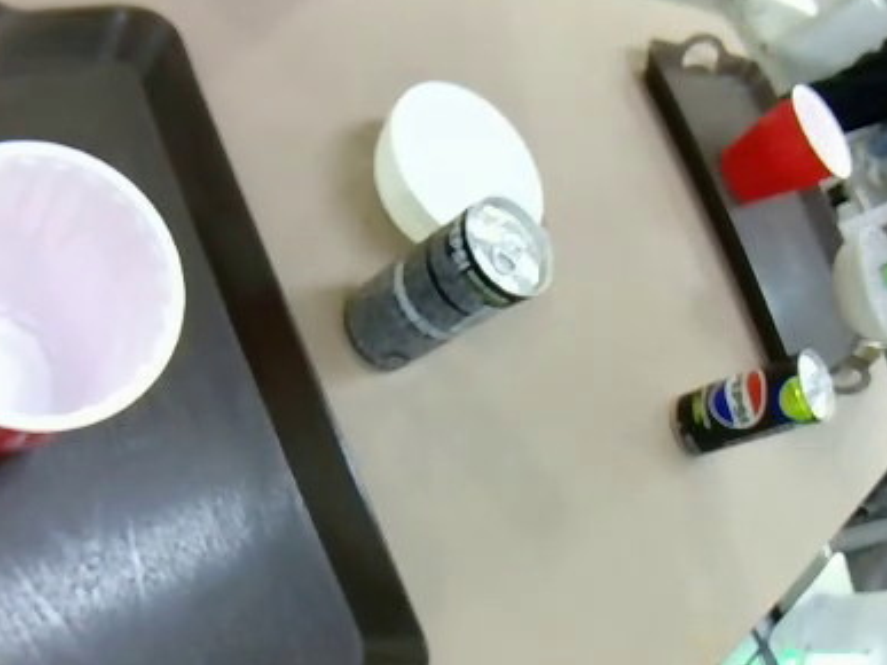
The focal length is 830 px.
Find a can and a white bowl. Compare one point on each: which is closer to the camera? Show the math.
Can: pixel (487, 262), depth ≈ 36.3 cm
White bowl: pixel (445, 154), depth ≈ 45.9 cm
Depths: 36.3 < 45.9
Closer: can
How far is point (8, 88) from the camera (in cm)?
35.0
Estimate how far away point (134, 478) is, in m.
0.351
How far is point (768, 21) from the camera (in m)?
3.123
